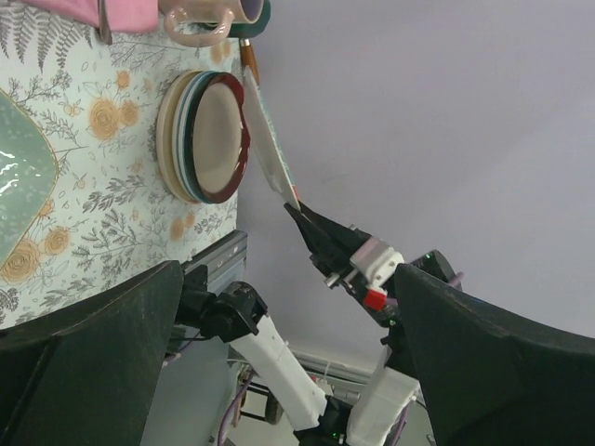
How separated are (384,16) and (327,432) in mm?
727

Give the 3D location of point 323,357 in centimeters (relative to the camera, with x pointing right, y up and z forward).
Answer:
(8.0, -31.9, 88.8)

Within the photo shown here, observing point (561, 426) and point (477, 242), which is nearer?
point (561, 426)

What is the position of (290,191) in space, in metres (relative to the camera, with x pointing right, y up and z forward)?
(0.000, 0.043, 0.450)

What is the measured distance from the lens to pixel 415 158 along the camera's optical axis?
2.331 ft

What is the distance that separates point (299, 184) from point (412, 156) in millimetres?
236

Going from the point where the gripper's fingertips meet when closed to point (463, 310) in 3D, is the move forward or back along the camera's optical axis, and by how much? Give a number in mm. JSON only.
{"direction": "back", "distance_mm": 57}

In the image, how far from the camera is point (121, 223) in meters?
0.46

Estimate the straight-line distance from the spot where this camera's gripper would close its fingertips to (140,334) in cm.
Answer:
6.1

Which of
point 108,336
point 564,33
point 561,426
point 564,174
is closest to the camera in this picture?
point 561,426

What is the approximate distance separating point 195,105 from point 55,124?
0.616 ft

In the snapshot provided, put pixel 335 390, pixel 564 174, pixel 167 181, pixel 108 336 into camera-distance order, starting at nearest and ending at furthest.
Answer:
1. pixel 108 336
2. pixel 167 181
3. pixel 564 174
4. pixel 335 390

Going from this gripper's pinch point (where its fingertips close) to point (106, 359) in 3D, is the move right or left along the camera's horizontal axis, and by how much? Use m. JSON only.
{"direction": "left", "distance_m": 0.045}

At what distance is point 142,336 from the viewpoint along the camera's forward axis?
0.11 metres

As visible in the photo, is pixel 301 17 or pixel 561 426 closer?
pixel 561 426

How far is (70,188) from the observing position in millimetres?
375

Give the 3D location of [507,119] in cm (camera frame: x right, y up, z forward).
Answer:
(39.0, 19.2, 64.8)

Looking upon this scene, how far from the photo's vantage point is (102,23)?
0.37 metres

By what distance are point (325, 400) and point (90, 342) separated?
59.2 cm

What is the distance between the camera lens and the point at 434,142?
693mm

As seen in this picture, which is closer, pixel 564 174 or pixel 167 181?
pixel 167 181

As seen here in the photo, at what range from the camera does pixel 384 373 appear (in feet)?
1.65

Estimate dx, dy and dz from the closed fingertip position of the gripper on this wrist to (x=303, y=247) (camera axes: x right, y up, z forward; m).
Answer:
(0.032, -0.031, 0.689)

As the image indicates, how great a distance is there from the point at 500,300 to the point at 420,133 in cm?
37.7

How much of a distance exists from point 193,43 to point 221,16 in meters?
0.04

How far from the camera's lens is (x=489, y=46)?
0.63 metres

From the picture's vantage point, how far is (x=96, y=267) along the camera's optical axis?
42.9 centimetres
